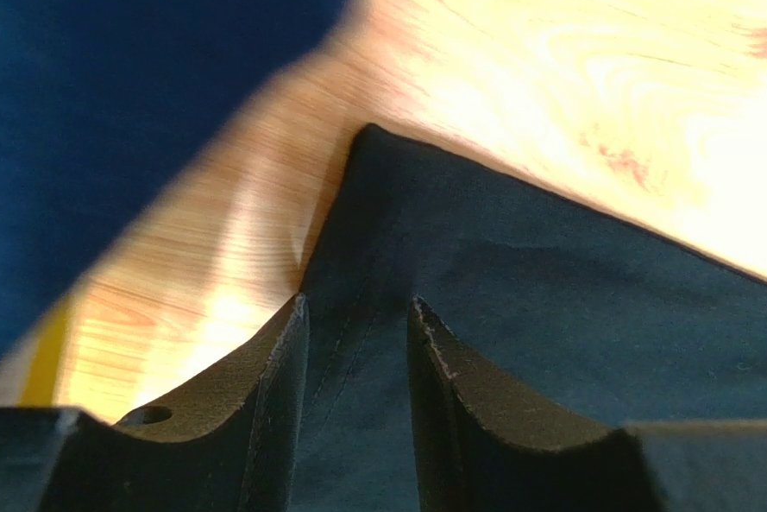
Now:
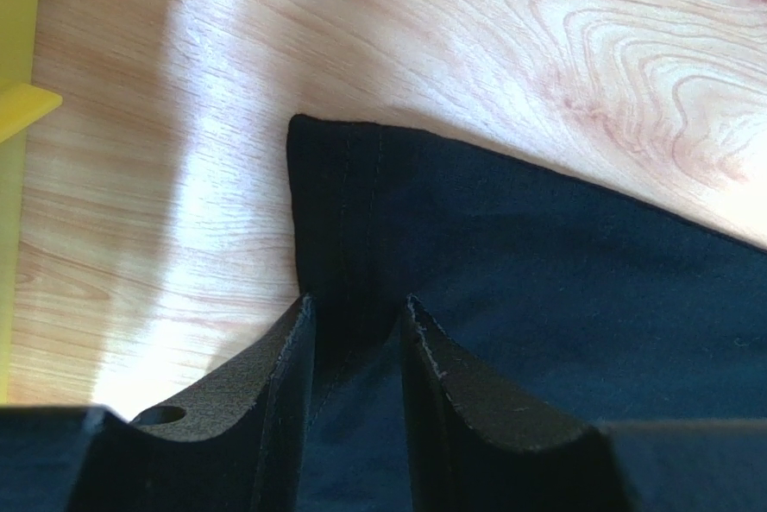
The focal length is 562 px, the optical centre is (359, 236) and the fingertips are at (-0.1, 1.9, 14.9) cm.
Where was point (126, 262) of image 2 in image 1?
[173, 291]
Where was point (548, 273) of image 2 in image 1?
[574, 302]
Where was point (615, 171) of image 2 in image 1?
[643, 211]
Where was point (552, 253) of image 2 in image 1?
[579, 284]
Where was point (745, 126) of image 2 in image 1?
[763, 174]
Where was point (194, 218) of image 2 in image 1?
[244, 250]
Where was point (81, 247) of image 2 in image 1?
[131, 276]
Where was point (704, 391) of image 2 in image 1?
[707, 410]
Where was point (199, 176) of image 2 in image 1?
[253, 212]
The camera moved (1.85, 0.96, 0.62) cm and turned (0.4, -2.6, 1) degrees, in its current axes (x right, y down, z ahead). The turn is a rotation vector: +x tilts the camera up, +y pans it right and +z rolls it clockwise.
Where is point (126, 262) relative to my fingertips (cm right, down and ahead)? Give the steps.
In image 1: (173, 291)
Lens distortion: small
Corrected for the turn = (173, 291) rotated by (-0.4, 2.6, -1) degrees = (202, 297)
Parallax in x = 202 - 126 = 76 px
Pixels from centre = 202 - 359 = -157 px
Depth = (focal length × move right - pixels from centre × move ahead) / parallax = (562 × 1.85 - (-157) × 0.62) / 76 = (1039.7 - (-97.34)) / 76 = 1137.04 / 76 = 15.0 cm
Right of the camera = (x - centre x) × depth / focal length = (126 - 359) × 15.0 / 562 = -6.2 cm
Down from the camera = (y - centre y) × depth / focal length = (262 - 236) × 15.0 / 562 = 0.7 cm
Offset = (right, down, depth) - fingertips = (-6.2, 0.7, 15.0) - (-0.1, 1.9, 14.9) = (-6.1, -1.2, 0.1) cm
Between the fingers? no
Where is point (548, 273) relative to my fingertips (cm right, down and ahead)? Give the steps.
In image 1: (574, 302)
Lens distortion: small
Corrected for the turn = (574, 302) rotated by (-0.4, 2.6, -1) degrees = (605, 303)
Parallax in x = 605 - 548 = 57 px
Pixels from centre = 605 - 359 = 246 px
Depth = (focal length × move right - pixels from centre × move ahead) / parallax = (562 × 1.85 - 246 × 0.62) / 57 = (1039.7 - 152.52) / 57 = 887.18 / 57 = 15.6 cm
Right of the camera = (x - centre x) × depth / focal length = (548 - 359) × 15.6 / 562 = 5.2 cm
Down from the camera = (y - centre y) × depth / focal length = (273 - 236) × 15.6 / 562 = 1.0 cm
Offset = (right, down, depth) - fingertips = (5.2, 1.0, 15.6) - (-0.1, 1.9, 14.9) = (5.3, -0.9, 0.7) cm
Between the fingers? no
